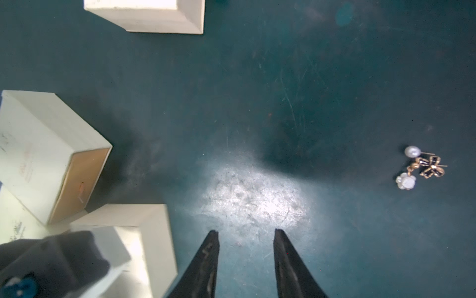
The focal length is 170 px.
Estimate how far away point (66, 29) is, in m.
0.17
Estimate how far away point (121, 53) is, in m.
0.16
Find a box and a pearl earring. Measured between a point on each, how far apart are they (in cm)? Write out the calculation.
Box: at (141, 16), depth ≈ 12.0 cm
Pearl earring: at (430, 165), depth ≈ 12.0 cm
Difference across the image ≈ 23.2 cm
Depth difference = 12.0 − 12.0 = 0.0 cm
Straight-line distance = √(difference across the image² + depth difference²) = √(23.2² + 0.0²) = 23.2 cm
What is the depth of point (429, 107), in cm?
11.7
